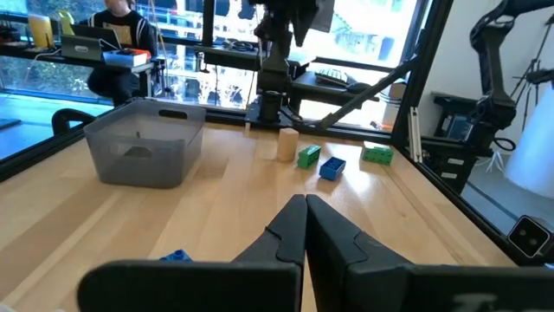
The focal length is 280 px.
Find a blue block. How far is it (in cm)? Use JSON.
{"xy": [331, 169], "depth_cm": 55.2}
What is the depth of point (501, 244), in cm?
42.1
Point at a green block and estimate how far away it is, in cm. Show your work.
Location: (308, 156)
Edge pixels: (306, 168), (310, 146)
Apparent size = √((310 - 306)² + (168 - 146)²) = 22 px
Physical size ≈ 4.8 cm
Distance from the camera = focal length · physical size / apparent size = 280 · 4.8 / 22 = 61.1 cm
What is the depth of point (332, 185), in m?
0.539
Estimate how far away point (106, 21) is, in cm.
231.0
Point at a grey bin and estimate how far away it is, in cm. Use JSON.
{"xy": [133, 160], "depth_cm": 42.0}
